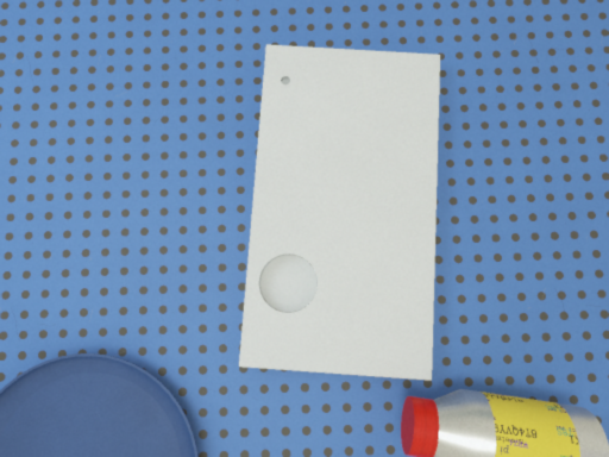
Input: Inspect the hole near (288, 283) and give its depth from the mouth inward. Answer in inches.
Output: 0.4
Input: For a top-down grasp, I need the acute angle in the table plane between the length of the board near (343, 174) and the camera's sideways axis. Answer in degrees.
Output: 86
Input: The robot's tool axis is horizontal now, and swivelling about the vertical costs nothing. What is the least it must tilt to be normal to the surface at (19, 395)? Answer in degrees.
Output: 65
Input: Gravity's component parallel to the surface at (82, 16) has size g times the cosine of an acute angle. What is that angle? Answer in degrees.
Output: 90
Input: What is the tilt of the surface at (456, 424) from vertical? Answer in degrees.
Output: 52
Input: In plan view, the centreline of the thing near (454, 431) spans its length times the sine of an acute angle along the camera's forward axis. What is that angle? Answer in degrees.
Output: 8
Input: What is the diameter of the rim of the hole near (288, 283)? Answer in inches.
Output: 1.4
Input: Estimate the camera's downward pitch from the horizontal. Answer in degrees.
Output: 82
